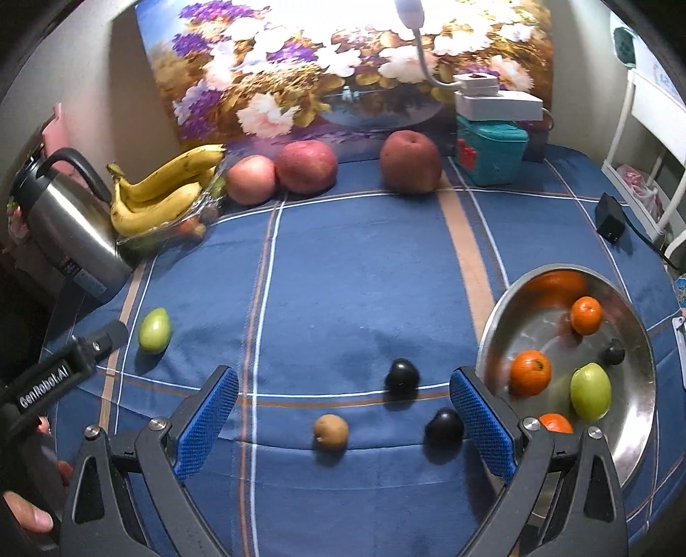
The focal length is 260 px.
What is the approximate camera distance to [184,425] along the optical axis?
0.220 ft

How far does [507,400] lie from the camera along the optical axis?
0.559 ft

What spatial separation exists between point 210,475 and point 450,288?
0.279m

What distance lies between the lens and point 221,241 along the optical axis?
30.7 cm

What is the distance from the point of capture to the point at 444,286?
0.748ft

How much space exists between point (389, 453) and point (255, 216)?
0.999ft

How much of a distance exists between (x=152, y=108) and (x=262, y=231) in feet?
0.971

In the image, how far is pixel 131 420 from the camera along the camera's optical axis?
0.666 ft

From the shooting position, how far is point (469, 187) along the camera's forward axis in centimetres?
28.9

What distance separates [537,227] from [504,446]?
0.956 feet

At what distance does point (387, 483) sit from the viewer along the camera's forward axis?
0.512ft

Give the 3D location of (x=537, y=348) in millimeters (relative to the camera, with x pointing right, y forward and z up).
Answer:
(176, 185, -48)

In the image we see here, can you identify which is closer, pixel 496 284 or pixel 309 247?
pixel 496 284

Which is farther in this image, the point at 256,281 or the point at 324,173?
the point at 324,173

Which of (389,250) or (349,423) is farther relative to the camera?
(389,250)

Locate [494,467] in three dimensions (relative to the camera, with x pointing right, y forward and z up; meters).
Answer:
(0.051, 0.063, -0.058)

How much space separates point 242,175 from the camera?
0.296 meters

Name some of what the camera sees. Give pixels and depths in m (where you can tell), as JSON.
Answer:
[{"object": "small dark fruit", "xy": [613, 351]}, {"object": "brown round fruit", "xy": [330, 431], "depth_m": 0.166}]
